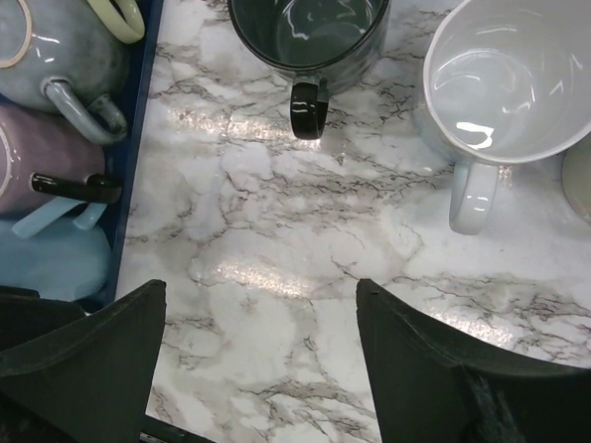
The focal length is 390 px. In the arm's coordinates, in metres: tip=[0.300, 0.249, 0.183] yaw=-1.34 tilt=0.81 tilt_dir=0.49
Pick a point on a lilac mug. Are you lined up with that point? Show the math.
Lilac mug: pixel (0, 156)
Spot straight below the gripper: (322, 242)
Gap right in the image: about -0.214 m
Gap up in the image: about 0.067 m
Image right, in the arm's axes = (cos(yaw), sin(yaw)) = (cos(-1.34), sin(-1.34)) = (0.229, -0.973)
Image up, in the arm's axes = (-sin(yaw), cos(yaw)) = (0.973, 0.229)
Move = gap right * image right + gap up * image up = -0.214 * (0.229, -0.973) + 0.067 * (0.973, 0.229) = (0.016, 0.224) m
Target = tip + move = (0.300, 0.249) + (0.016, 0.224) = (0.316, 0.473) m
Distance to move = sqrt(0.016^2 + 0.224^2) = 0.225 m
Lined up (within 0.02 m)? 0.225 >= 0.02, so no
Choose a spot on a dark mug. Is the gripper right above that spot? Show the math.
Dark mug: pixel (308, 32)
Spot straight below the gripper: (322, 242)
Gap right in the image: about -0.009 m
Gap up in the image: about 0.158 m
Image right, in the arm's axes = (cos(yaw), sin(yaw)) = (cos(-1.34), sin(-1.34)) = (0.229, -0.973)
Image up, in the arm's axes = (-sin(yaw), cos(yaw)) = (0.973, 0.229)
Move = gap right * image right + gap up * image up = -0.009 * (0.229, -0.973) + 0.158 * (0.973, 0.229) = (0.152, 0.045) m
Target = tip + move = (0.300, 0.249) + (0.152, 0.045) = (0.452, 0.294) m
Distance to move = sqrt(0.152^2 + 0.045^2) = 0.159 m
Lined up (within 0.02 m)? 0.159 >= 0.02, so no
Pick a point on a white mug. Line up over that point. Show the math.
White mug: pixel (507, 81)
Spot straight below the gripper: (322, 242)
Gap right in the image: about 0.127 m
Gap up in the image: about 0.114 m
Image right, in the arm's axes = (cos(yaw), sin(yaw)) = (cos(-1.34), sin(-1.34)) = (0.229, -0.973)
Image up, in the arm's axes = (-sin(yaw), cos(yaw)) = (0.973, 0.229)
Move = gap right * image right + gap up * image up = 0.127 * (0.229, -0.973) + 0.114 * (0.973, 0.229) = (0.140, -0.097) m
Target = tip + move = (0.300, 0.249) + (0.140, -0.097) = (0.440, 0.152) m
Distance to move = sqrt(0.140^2 + (-0.097)^2) = 0.170 m
Lined up before the move (within 0.02 m)? 0.170 >= 0.02, so no
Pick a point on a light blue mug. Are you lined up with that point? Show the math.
Light blue mug: pixel (40, 260)
Spot straight below the gripper: (322, 242)
Gap right in the image: about -0.192 m
Gap up in the image: about -0.008 m
Image right, in the arm's axes = (cos(yaw), sin(yaw)) = (cos(-1.34), sin(-1.34)) = (0.229, -0.973)
Image up, in the arm's axes = (-sin(yaw), cos(yaw)) = (0.973, 0.229)
Move = gap right * image right + gap up * image up = -0.192 * (0.229, -0.973) + (-0.008) * (0.973, 0.229) = (-0.052, 0.185) m
Target = tip + move = (0.300, 0.249) + (-0.052, 0.185) = (0.248, 0.434) m
Distance to move = sqrt((-0.052)^2 + 0.185^2) = 0.192 m
Lined up (within 0.02 m)? 0.192 >= 0.02, so no
